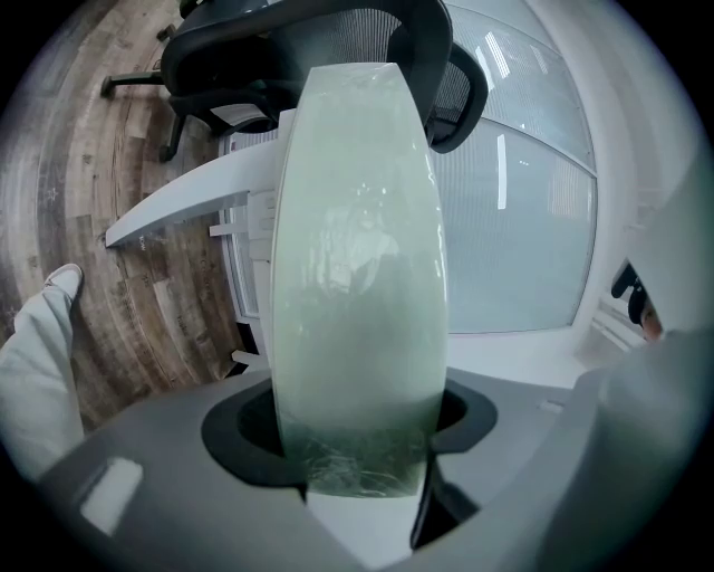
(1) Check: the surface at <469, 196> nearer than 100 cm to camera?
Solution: yes
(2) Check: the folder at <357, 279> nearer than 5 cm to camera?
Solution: no
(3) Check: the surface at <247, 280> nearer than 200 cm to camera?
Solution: yes
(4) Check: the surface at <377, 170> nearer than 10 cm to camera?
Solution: yes
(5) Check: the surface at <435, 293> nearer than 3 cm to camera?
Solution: no
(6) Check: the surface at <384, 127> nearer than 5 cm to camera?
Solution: no
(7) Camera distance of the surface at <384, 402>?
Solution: ~6.7 cm
